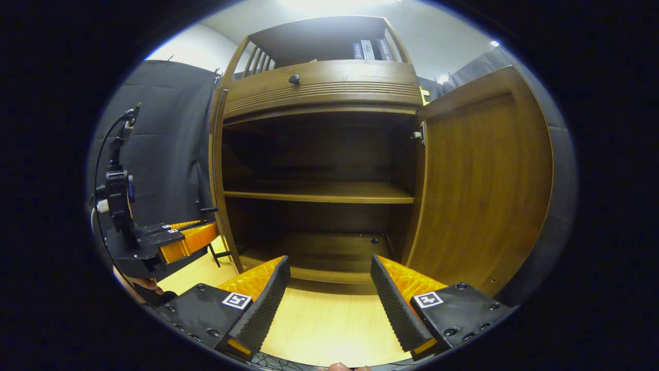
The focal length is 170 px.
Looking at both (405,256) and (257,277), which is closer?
(257,277)

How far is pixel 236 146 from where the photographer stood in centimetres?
46.4

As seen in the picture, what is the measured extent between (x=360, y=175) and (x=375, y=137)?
0.186 metres

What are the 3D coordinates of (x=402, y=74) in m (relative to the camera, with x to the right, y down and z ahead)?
(0.165, -0.296, 0.262)

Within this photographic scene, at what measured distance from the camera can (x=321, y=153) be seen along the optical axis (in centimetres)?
64.9

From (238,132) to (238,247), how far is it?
44.5 cm

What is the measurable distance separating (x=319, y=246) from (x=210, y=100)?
119.8 centimetres

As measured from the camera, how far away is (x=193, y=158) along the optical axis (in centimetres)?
73.0

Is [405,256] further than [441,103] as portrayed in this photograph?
Yes

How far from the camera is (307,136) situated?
0.642 meters

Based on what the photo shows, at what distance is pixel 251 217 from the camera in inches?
22.81

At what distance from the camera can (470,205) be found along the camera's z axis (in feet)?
0.498

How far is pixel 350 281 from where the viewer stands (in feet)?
1.353

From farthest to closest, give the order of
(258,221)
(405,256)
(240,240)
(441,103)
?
(258,221)
(240,240)
(405,256)
(441,103)

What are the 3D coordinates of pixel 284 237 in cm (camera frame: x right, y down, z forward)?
(-19.9, 23.6, 67.4)

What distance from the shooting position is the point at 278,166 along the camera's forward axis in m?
0.680

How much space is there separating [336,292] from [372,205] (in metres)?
0.414

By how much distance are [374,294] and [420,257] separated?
0.883 ft

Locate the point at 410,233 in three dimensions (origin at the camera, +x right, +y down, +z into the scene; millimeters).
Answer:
(187, 116, 343)

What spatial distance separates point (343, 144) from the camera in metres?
0.629

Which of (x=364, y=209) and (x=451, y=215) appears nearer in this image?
(x=451, y=215)

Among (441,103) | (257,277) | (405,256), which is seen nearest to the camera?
(257,277)

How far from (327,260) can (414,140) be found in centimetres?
48.1
